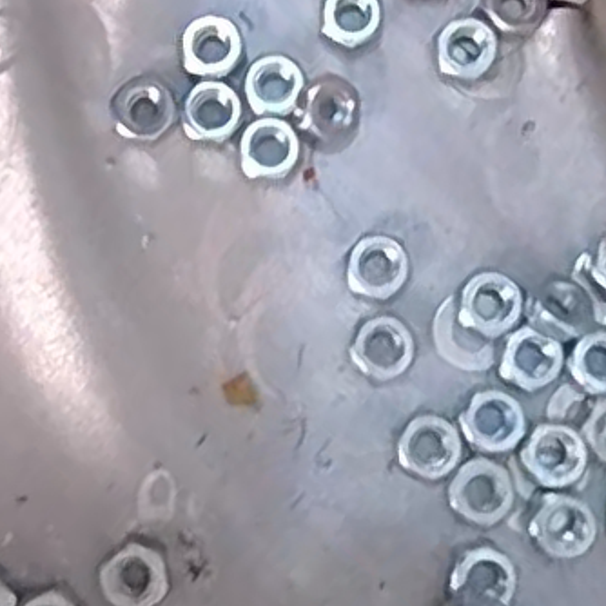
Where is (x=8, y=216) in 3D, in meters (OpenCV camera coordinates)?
(-0.062, -0.018, 0.216)

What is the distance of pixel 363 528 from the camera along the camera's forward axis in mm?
222

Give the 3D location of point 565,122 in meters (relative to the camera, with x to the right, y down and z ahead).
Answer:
(0.057, -0.039, 0.226)

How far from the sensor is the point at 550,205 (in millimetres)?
226

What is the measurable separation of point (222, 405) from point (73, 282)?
4.0 cm

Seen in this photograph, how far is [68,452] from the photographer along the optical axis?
21.7 cm

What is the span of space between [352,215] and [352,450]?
0.049 metres

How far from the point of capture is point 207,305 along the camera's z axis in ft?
0.719

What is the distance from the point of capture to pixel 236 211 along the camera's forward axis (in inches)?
8.70

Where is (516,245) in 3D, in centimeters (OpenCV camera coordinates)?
(4.6, -1.3, 22.5)

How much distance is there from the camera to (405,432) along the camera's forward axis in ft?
0.724

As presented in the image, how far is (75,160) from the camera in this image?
0.711 ft

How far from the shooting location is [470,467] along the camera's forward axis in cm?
22.0

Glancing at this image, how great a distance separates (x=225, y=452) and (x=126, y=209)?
54 mm

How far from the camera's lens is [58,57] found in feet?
0.715

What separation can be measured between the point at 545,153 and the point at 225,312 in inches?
3.03

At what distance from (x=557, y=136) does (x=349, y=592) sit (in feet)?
0.345
